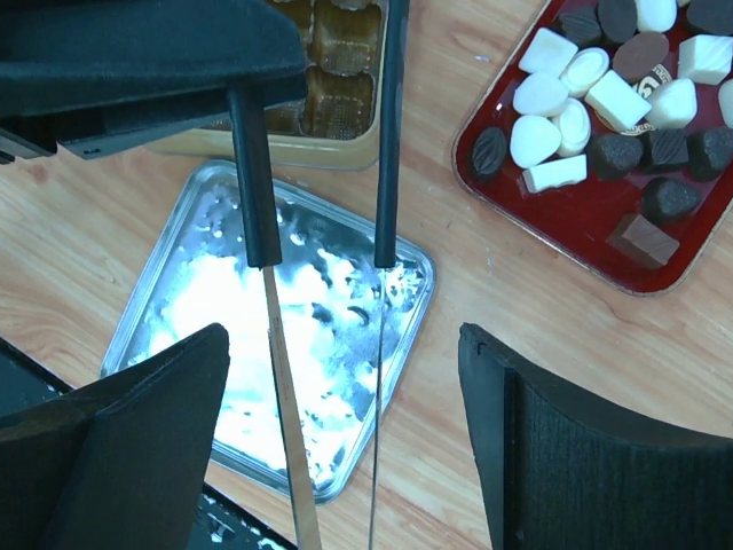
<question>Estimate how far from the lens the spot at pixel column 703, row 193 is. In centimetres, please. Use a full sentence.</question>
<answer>The camera sees the spot at pixel column 703, row 193 at a depth of 32.2 cm.</answer>
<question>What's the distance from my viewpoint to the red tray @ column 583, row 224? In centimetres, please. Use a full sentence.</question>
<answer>The camera's distance to the red tray @ column 583, row 224 comes out to 33.0 cm.</answer>
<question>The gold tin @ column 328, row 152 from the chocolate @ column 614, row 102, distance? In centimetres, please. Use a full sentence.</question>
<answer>The distance from the gold tin @ column 328, row 152 to the chocolate @ column 614, row 102 is 18.7 cm.</answer>
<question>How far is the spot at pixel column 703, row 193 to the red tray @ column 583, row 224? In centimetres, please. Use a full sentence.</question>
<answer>Measured point to point, the spot at pixel column 703, row 193 and the red tray @ column 583, row 224 are 7.9 cm apart.</answer>
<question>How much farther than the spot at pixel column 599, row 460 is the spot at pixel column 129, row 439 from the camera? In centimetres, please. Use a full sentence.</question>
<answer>The spot at pixel column 129, row 439 sits deeper in the scene than the spot at pixel column 599, row 460, by 2.4 cm.</answer>
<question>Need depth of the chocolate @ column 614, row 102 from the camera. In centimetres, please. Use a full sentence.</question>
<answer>The chocolate @ column 614, row 102 has a depth from the camera of 31.5 cm.</answer>
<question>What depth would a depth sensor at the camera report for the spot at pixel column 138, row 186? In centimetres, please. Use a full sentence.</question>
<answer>The distance between the lens and the spot at pixel column 138, row 186 is 35.3 cm.</answer>
